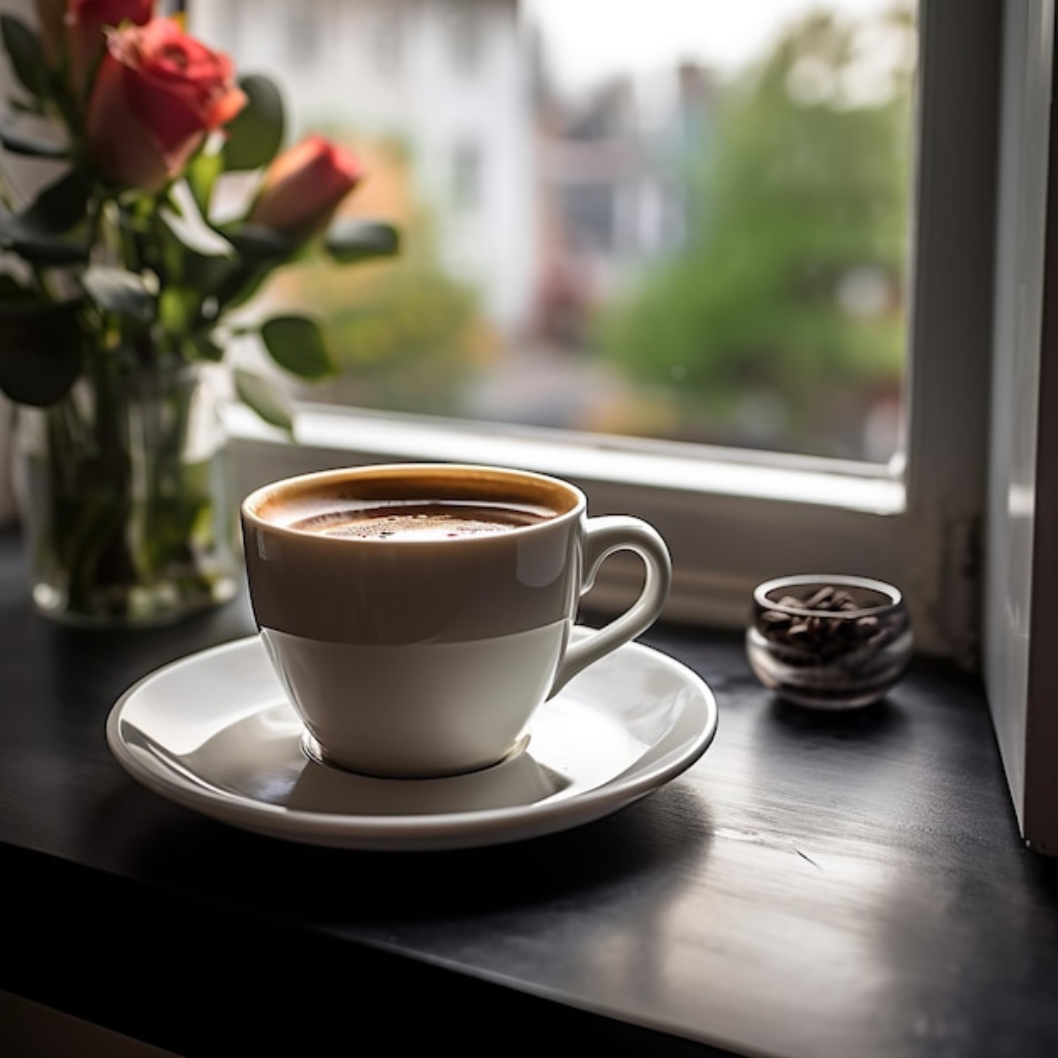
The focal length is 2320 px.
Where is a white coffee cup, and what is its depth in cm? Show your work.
Location: (431, 605)
Endpoints: (259, 622), (668, 582)
Size in the image = √((668 − 259)² + (622 − 582)²) = 411 px
True size ≈ 10.9 cm
Distance from the camera = focal length × true size ÷ size in the image = 2320 × 10.9 ÷ 411 = 61.5 cm
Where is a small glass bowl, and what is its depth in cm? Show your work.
Location: (828, 639)
Endpoints: (746, 632), (913, 646)
Size in the image = √((913 − 746)² + (646 − 632)²) = 168 px
True size ≈ 5.1 cm
Distance from the camera = focal length × true size ÷ size in the image = 2320 × 5.1 ÷ 168 = 70.4 cm
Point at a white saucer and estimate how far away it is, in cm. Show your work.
Location: (310, 801)
Endpoints: (117, 756), (710, 741)
Size in the image = √((710 − 117)² + (756 − 741)²) = 593 px
True size ≈ 16.3 cm
Distance from the camera = focal length × true size ÷ size in the image = 2320 × 16.3 ÷ 593 = 63.8 cm
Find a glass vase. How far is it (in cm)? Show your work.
Location: (127, 496)
Endpoints: (124, 624), (130, 370)
Size in the image = √((130 − 124)² + (624 − 370)²) = 254 px
True size ≈ 8.8 cm
Distance from the camera = focal length × true size ÷ size in the image = 2320 × 8.8 ÷ 254 = 80.4 cm
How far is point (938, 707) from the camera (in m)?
0.72
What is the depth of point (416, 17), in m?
0.94
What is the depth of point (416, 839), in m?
0.58
